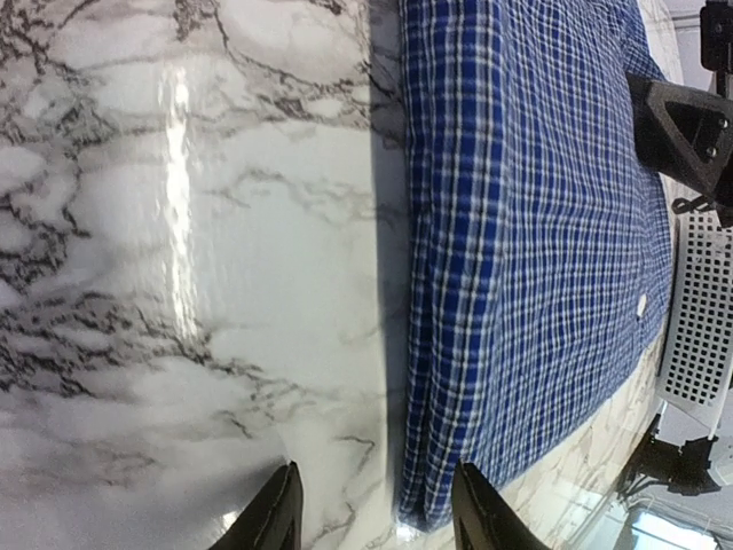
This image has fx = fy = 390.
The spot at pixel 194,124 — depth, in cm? The z-distance from the camera to the spot at pixel 194,124 is 7.1 centimetres.
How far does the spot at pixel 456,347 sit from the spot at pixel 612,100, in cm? The estimated distance from the spot at pixel 456,347 to the spot at pixel 612,100 is 13.5 centimetres.
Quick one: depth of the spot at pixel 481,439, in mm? Seen from the camera, the spot at pixel 481,439 lies at a depth of 106 millimetres.
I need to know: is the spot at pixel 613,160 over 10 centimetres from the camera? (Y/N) Y
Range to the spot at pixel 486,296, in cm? The spot at pixel 486,296 has a depth from the camera of 9.1 centimetres.
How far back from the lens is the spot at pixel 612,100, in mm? The range from the camera to the spot at pixel 612,100 is 135 millimetres.
